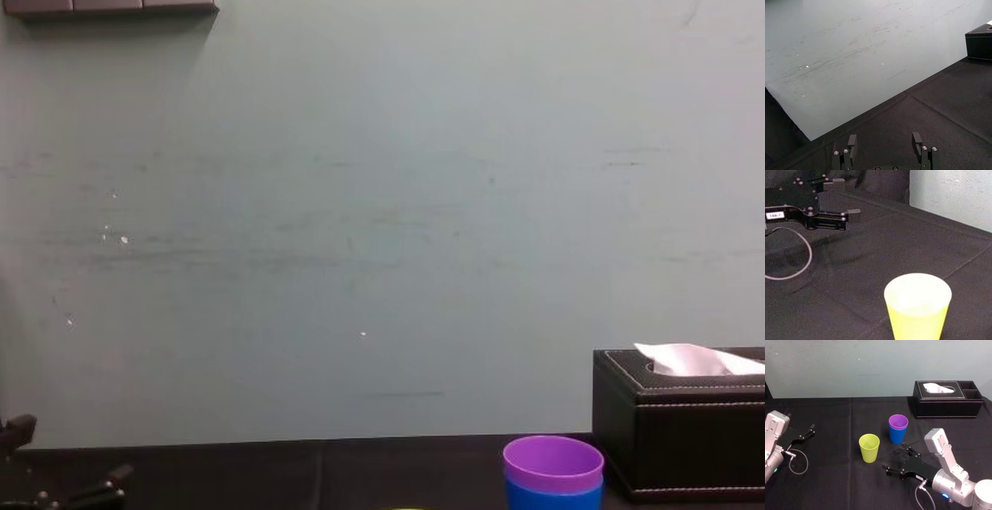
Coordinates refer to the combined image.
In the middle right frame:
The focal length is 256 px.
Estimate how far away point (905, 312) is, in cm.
22.0
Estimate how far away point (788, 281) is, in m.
0.402
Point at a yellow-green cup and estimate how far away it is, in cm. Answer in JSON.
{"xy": [918, 317], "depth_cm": 21.9}
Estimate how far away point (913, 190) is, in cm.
101.0
